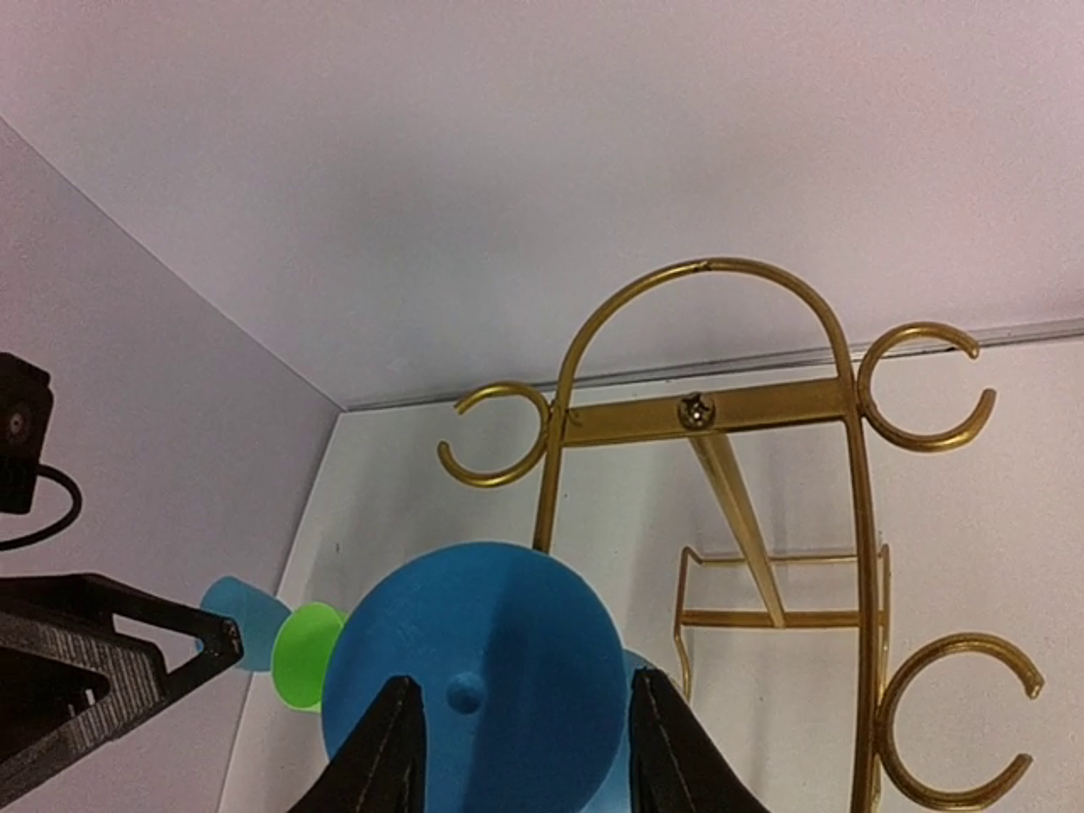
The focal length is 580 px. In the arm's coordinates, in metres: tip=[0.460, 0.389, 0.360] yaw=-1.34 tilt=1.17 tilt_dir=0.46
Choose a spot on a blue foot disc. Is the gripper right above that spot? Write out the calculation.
Blue foot disc: pixel (476, 686)
Going straight down, the gripper lands at: (577, 715)
Gap right in the picture ≈ -0.024 m
Gap up in the picture ≈ 0.009 m
Picture right, in the arm's axes = (cos(yaw), sin(yaw)) = (cos(-1.34), sin(-1.34)) = (0.229, -0.973)
Picture up, in the arm's axes = (-sin(yaw), cos(yaw)) = (0.973, 0.229)
Move = gap right · picture right + gap up · picture up = -0.024 · (0.229, -0.973) + 0.009 · (0.973, 0.229) = (0.003, 0.025) m
Goal = tip + move = (0.460, 0.389) + (0.003, 0.025) = (0.463, 0.414) m
Length of the move = √(0.003² + 0.025²) = 0.025 m
Lined up (within 0.02 m)? 0.025 ≥ 0.02, so no
